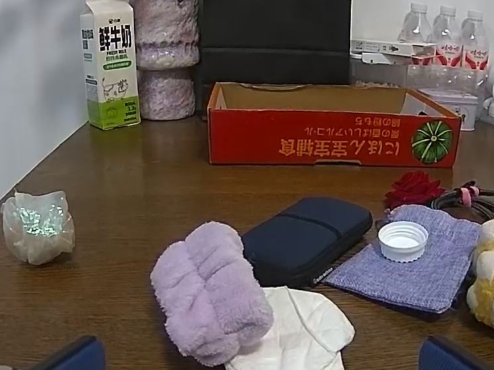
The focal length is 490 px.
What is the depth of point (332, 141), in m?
0.604
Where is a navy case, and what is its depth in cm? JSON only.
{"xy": [296, 245], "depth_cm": 36.4}
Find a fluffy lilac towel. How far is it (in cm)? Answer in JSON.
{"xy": [208, 292], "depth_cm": 26.3}
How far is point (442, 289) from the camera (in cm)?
32.9
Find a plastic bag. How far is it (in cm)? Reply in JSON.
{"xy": [39, 227], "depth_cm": 35.4}
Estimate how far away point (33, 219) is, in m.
0.352
